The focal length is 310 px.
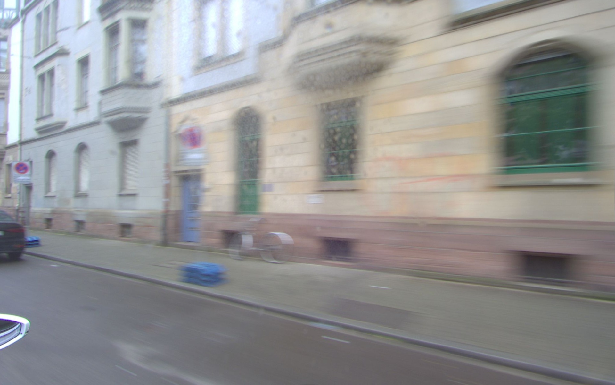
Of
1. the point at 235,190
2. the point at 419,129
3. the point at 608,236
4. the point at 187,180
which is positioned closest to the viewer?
the point at 608,236

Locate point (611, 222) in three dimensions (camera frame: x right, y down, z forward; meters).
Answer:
(4.46, 0.35, 4.61)

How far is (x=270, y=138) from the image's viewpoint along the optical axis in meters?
8.15

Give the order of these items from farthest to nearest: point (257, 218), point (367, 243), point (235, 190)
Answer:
point (235, 190) > point (257, 218) > point (367, 243)

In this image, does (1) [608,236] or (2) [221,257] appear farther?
(2) [221,257]

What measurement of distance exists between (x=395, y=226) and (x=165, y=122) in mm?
8485

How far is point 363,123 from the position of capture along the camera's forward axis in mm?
6762

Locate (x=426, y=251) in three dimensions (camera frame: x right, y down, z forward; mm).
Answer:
(2238, 957, 5958)

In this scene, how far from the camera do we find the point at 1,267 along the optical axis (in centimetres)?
784

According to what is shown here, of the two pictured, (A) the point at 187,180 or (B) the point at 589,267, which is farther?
(A) the point at 187,180

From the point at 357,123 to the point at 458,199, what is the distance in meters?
2.67

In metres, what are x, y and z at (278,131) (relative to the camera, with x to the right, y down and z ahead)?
(-0.75, -1.63, 8.02)

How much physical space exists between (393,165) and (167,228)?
774 cm

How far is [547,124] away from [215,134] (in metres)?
9.41

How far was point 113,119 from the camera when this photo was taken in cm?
1157

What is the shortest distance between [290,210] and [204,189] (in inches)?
128

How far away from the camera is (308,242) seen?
24.2 feet

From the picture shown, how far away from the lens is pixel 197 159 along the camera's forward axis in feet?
20.0

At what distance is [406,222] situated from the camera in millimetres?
6180

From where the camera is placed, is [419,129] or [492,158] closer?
[492,158]

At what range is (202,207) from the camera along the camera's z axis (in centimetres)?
931

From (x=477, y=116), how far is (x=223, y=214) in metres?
6.69

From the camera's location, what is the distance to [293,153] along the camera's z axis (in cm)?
772
